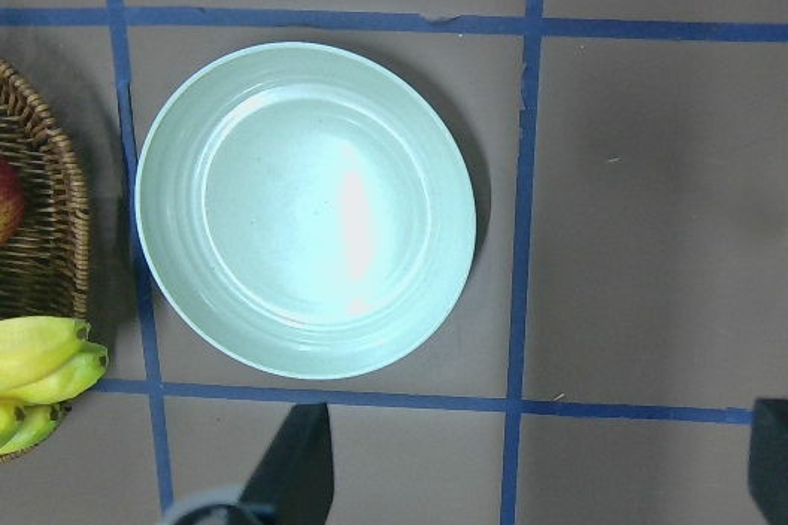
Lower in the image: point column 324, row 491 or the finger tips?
point column 324, row 491
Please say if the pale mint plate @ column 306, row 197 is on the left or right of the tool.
left
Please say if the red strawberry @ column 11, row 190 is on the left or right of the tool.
left
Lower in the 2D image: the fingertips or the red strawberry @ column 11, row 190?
the fingertips
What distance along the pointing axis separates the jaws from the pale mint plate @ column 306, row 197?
~26.0 centimeters
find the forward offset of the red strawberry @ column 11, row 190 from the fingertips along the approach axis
~23.6 centimeters
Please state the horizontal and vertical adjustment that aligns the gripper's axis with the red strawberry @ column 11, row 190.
left by 28.7 centimeters, up by 2.2 centimeters
